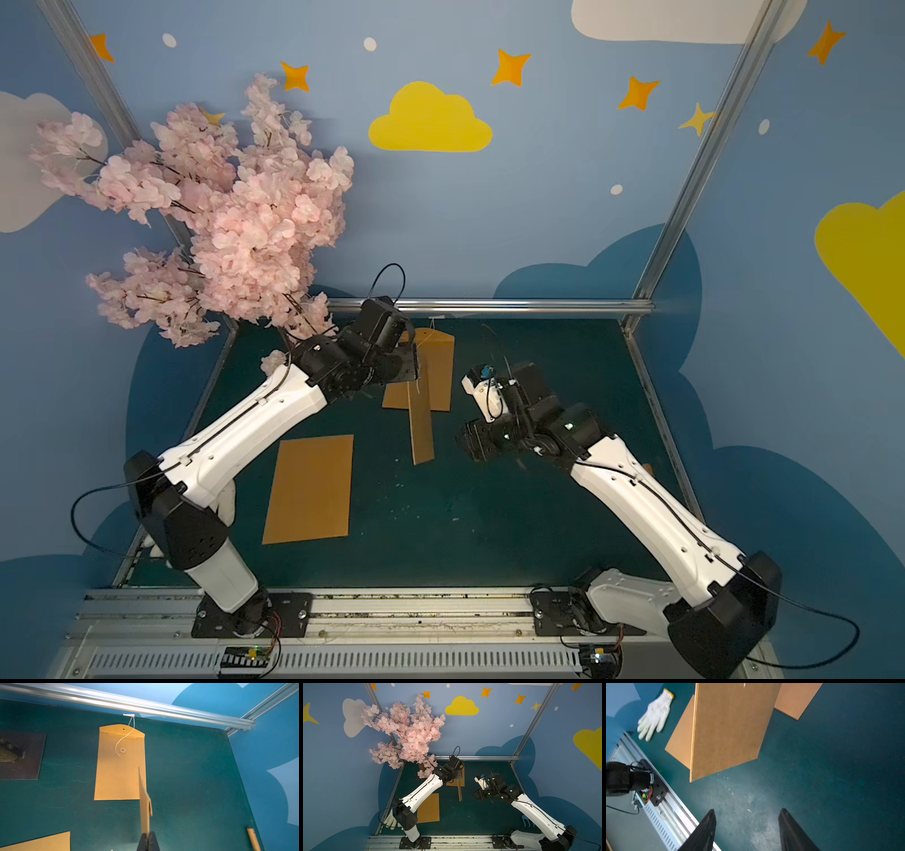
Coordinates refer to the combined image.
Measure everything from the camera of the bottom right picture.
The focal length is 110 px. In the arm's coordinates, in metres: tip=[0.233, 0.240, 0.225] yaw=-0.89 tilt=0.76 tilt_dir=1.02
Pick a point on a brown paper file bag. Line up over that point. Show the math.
Brown paper file bag: at (728, 720)
Where the gripper would land: (771, 794)
Gap right in the image ~ -0.039 m
Gap up in the image ~ 0.110 m
Image right, in the arm's axes = (cos(yaw), sin(yaw)) = (cos(-0.89), sin(-0.89)) = (0.629, -0.777)
Image up, in the arm's axes = (-sin(yaw), cos(yaw)) = (0.777, 0.629)
Move = gap right * image right + gap up * image up = -0.039 * (0.629, -0.777) + 0.110 * (0.777, 0.629) = (0.061, 0.099) m
New position = tip + move = (0.233, 0.240) + (0.061, 0.099) = (0.294, 0.339) m
Length of the move = sqrt(0.061**2 + 0.099**2) = 0.116 m
Lined up before the move (within 0.02 m)? 0.116 >= 0.02, so no
